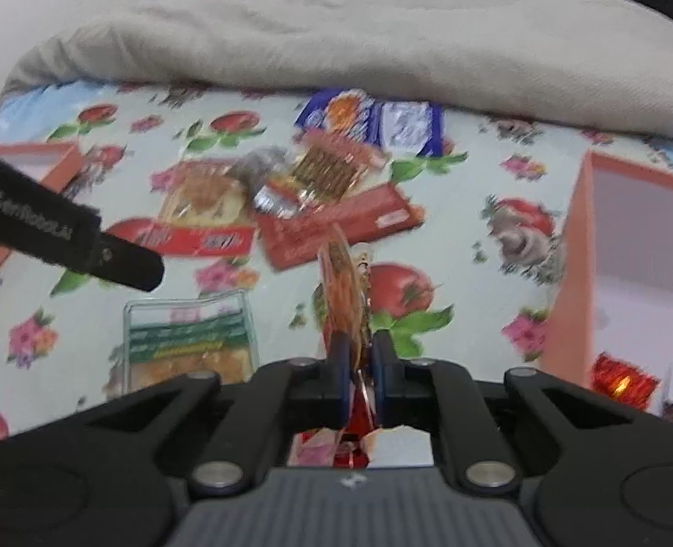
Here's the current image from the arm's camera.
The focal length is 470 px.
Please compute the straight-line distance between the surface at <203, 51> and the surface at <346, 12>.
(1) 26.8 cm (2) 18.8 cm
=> (1) 26.8 cm
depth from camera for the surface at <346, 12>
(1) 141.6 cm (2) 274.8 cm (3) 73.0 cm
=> (3) 73.0 cm
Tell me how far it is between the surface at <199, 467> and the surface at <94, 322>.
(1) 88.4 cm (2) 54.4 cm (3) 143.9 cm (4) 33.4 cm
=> (4) 33.4 cm
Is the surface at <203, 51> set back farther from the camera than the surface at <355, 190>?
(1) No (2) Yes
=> (2) Yes
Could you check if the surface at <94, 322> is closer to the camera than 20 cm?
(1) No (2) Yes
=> (1) No
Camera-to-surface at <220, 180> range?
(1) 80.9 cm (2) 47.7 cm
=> (2) 47.7 cm
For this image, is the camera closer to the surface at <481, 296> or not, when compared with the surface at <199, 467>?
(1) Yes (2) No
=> (2) No
